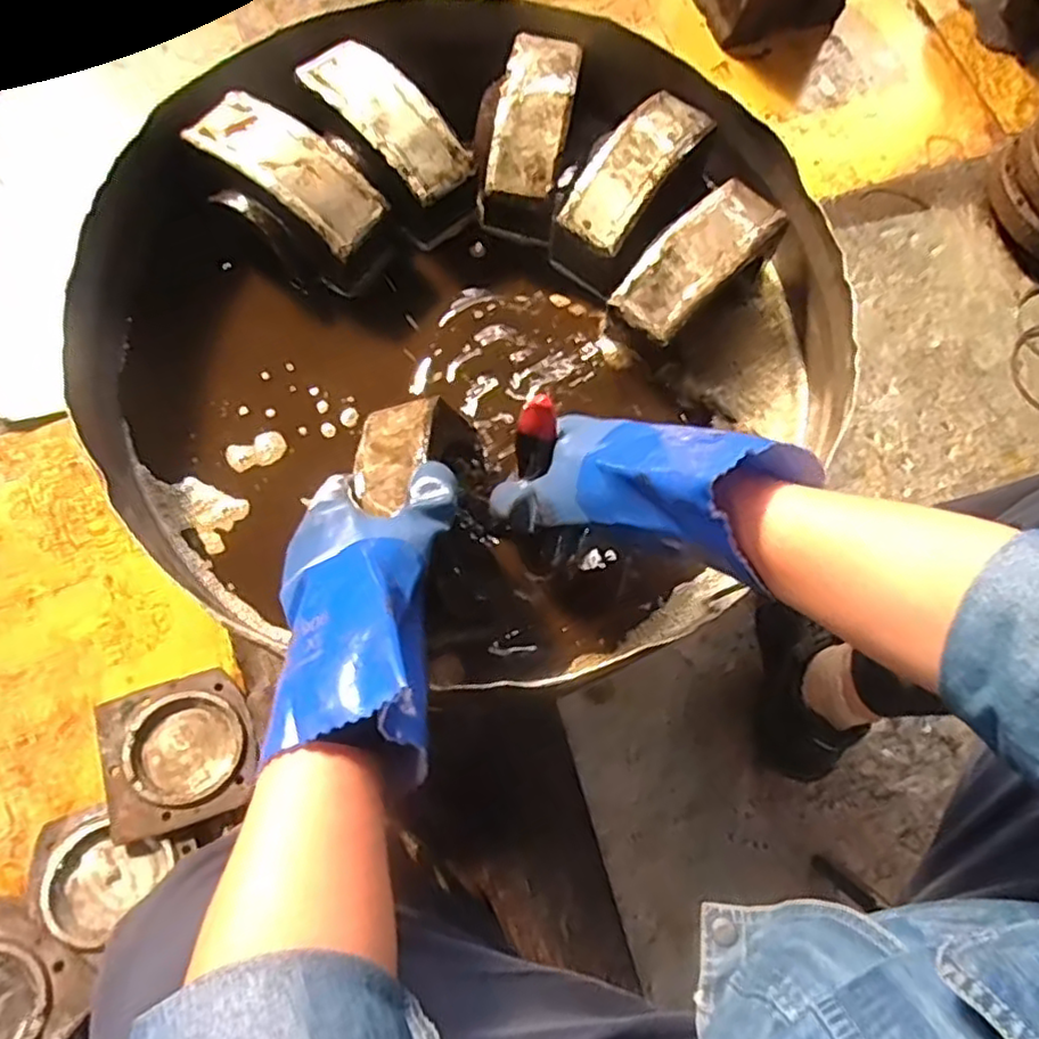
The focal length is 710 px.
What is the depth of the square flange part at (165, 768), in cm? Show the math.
Edge pixels: (102, 774), (254, 730)
True span ≈ 17.9 cm
Apparent span = √((254 - 102)² + (774 - 730)²) = 158 px
Depth = focal length × true span / apparent span = 710 × 17.9 / 158 = 80.4 cm
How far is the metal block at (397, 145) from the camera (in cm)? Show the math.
Edge pixels: (333, 46), (464, 227)
True span ≈ 18.8 cm
Apparent span = √((464 - 333)² + (227 - 46)²) = 223 px
Depth = focal length × true span / apparent span = 710 × 18.8 / 223 = 59.9 cm
